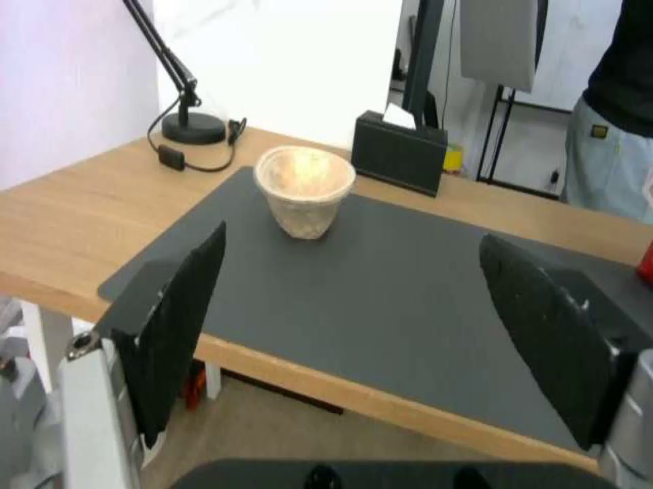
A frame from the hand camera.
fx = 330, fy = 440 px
> Tell me the distance between the camera and point (75, 136).
92.5 cm
> How far away does point (243, 265) sit from the point where this was shot?
42.9 cm
> What distance is point (397, 258) from the camera at?
49.6 cm
